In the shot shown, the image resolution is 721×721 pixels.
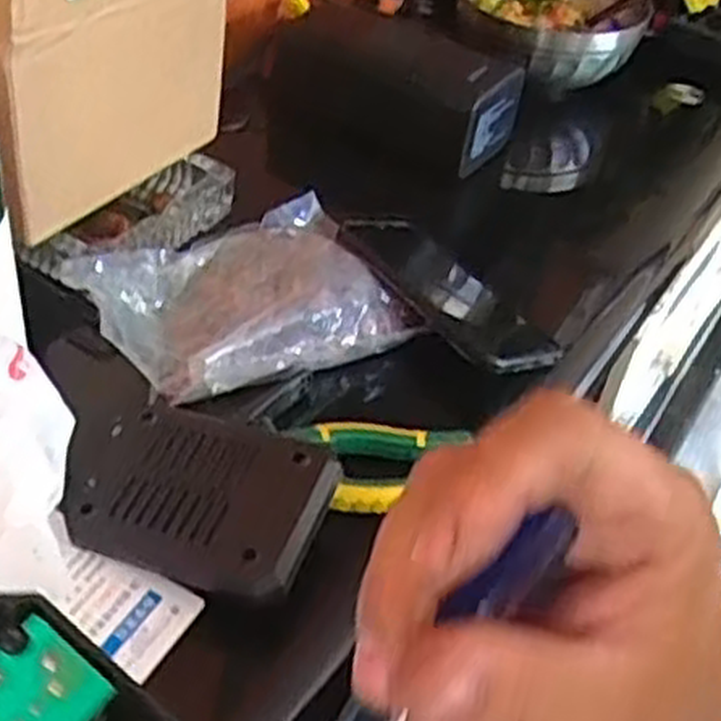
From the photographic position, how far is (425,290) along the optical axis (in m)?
0.952

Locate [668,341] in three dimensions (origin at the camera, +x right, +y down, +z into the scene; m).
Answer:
(0.336, -0.021, 1.121)

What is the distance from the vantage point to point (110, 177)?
673mm

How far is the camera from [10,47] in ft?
1.704

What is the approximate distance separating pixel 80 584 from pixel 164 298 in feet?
0.652

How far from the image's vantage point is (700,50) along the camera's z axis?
0.958 meters

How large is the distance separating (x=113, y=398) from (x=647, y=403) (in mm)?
713

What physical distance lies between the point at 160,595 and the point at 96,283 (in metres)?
0.194

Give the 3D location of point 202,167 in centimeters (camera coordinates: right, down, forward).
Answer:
(-11.5, -14.1, 70.4)

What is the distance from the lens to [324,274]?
0.609 metres

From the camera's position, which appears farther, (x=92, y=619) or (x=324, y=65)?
(x=324, y=65)

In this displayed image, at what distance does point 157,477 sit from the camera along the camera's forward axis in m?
0.508

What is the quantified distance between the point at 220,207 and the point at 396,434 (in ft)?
0.838

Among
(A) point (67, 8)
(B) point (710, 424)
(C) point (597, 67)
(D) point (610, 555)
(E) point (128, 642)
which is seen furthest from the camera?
(B) point (710, 424)

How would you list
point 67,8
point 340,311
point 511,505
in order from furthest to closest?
point 340,311 → point 67,8 → point 511,505

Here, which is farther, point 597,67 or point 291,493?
point 597,67

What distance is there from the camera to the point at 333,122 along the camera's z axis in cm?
84.1

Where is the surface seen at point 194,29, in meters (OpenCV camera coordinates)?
(-0.111, -0.222, 0.645)

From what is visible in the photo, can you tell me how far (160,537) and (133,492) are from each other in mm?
44

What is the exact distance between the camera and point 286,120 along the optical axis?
0.872m

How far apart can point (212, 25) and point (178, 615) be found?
0.398 m

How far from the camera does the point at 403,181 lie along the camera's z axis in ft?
2.867

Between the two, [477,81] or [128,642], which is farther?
[477,81]
